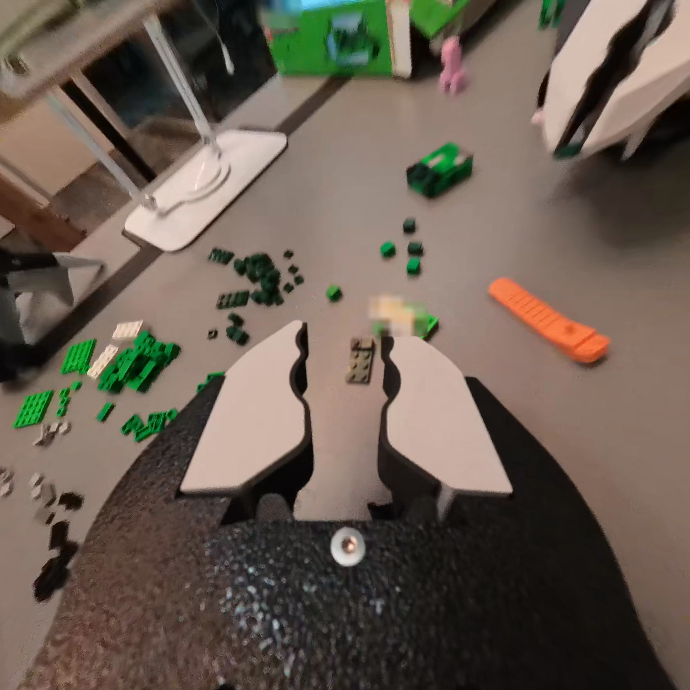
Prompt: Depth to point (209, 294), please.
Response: Maybe 289 mm.

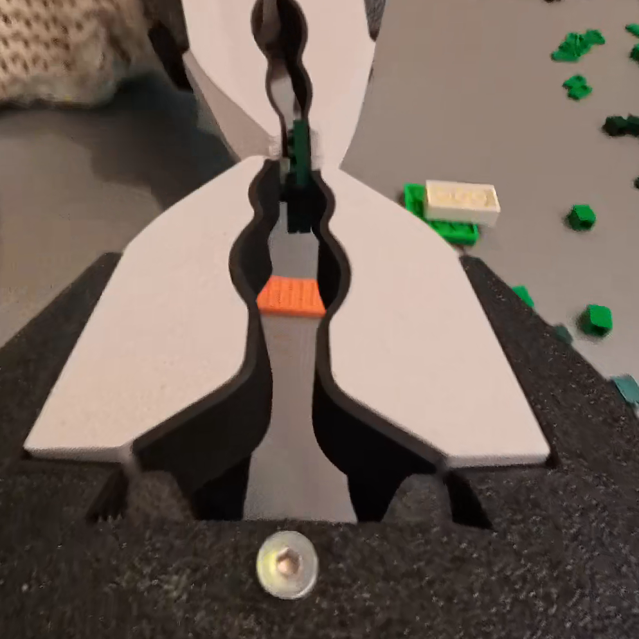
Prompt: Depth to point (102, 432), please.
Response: Maybe 68 mm.

